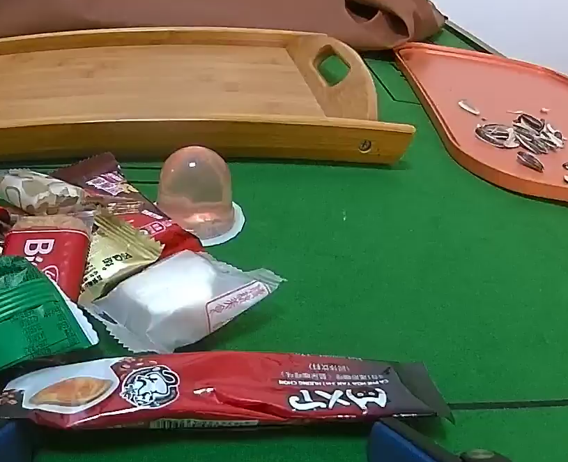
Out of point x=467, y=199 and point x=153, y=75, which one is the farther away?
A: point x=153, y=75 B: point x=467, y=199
A

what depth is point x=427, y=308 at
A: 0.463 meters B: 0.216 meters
B

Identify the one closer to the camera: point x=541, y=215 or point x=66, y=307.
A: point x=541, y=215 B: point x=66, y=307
B

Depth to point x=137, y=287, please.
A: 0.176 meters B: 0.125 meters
A

